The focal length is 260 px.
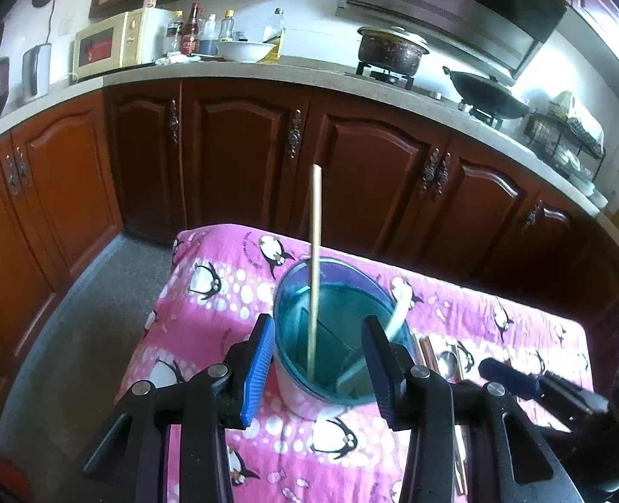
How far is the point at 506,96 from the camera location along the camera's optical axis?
57.6 centimetres

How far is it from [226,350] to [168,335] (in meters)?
0.076

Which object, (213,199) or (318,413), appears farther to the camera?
(213,199)

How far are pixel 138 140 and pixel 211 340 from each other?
83.3cm

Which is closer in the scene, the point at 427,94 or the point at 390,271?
the point at 390,271

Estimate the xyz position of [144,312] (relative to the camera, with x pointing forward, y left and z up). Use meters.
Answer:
(0.816, 0.614, -0.219)

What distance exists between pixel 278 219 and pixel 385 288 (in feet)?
1.903

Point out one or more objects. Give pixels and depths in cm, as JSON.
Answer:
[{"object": "white spoon", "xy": [399, 314], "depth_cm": 21.0}, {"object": "pink penguin cloth", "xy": [218, 289], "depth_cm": 32.4}]

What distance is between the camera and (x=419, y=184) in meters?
0.703

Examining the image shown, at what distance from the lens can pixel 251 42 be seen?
0.549m

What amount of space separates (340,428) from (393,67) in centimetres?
91.3

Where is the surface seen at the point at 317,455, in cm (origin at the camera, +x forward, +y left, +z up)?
(20.4, -0.7, -20.4)

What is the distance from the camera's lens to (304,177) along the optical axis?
0.756m

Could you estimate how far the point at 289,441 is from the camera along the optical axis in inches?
8.36

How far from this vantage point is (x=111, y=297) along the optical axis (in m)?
0.818

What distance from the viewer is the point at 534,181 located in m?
0.590

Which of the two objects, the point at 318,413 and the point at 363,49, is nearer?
the point at 318,413

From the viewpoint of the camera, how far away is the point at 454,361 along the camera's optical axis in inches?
12.02
